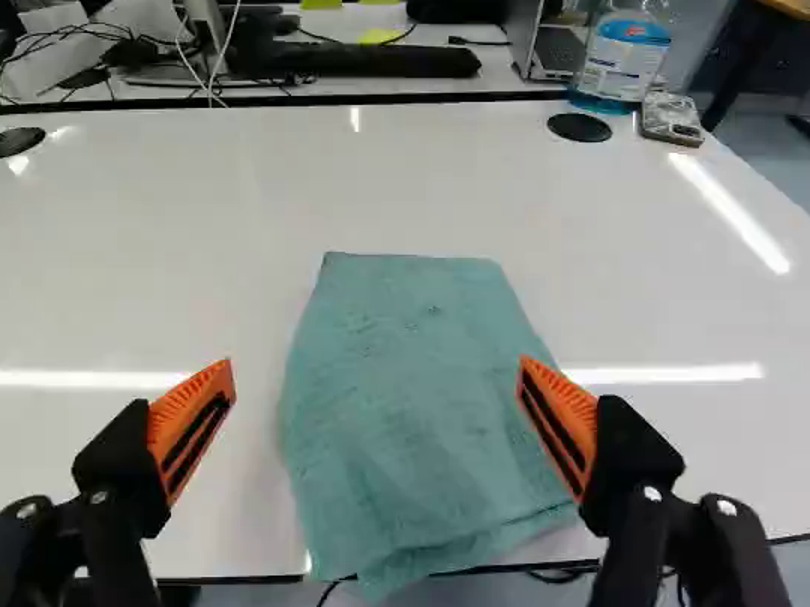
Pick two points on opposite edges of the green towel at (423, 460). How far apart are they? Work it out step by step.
Actual span ≈ 21.1 cm
Edges: (394, 256), (440, 570)
Span in pixels = sqrt((440 - 394)^2 + (570 - 256)^2) = 317 px
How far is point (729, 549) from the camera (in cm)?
8.8
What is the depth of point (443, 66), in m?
0.633
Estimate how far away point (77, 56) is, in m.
0.573
